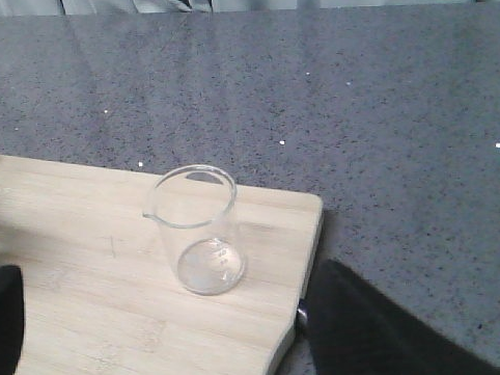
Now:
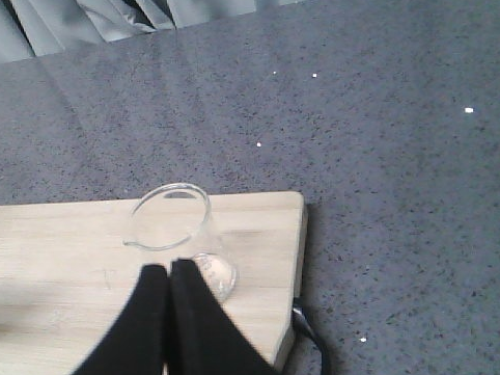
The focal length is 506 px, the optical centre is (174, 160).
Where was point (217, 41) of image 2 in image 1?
[253, 31]
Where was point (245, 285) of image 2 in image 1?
[252, 277]
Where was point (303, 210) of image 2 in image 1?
[320, 215]
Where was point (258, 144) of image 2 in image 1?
[282, 142]
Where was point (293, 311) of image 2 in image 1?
[297, 311]
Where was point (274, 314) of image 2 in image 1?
[278, 311]
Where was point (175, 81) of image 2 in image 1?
[205, 64]
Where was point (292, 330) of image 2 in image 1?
[293, 330]
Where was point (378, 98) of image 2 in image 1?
[409, 117]
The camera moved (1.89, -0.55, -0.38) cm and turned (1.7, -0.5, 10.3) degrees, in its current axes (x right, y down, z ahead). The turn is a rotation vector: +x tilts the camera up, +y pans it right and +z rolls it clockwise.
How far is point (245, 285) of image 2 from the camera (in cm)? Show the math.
Same point in image 1: (252, 277)
Lens distortion: small
Without the rotation = (252, 277) rotated by (-1.7, 0.5, -10.3) degrees = (278, 277)
Disparity in x = 278 - 245 = 33 px
Pixels from centre = 278 - 174 = 104 px
Depth = (focal length × move right - pixels from centre × move ahead) / disparity = (506 × 1.89 - 104 × (-0.38)) / 33 = (956.34 - (-39.52)) / 33 = 995.86 / 33 = 30.2 cm
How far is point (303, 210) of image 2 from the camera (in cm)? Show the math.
Same point in image 1: (320, 215)
Lens distortion: small
Without the rotation = (320, 215) rotated by (-1.7, 0.5, -10.3) degrees = (334, 203)
Disparity in x = 334 - 303 = 31 px
Pixels from centre = 334 - 174 = 160 px
Depth = (focal length × move right - pixels from centre × move ahead) / disparity = (506 × 1.89 - 160 × (-0.38)) / 31 = (956.34 - (-60.8)) / 31 = 1017.14 / 31 = 32.8 cm
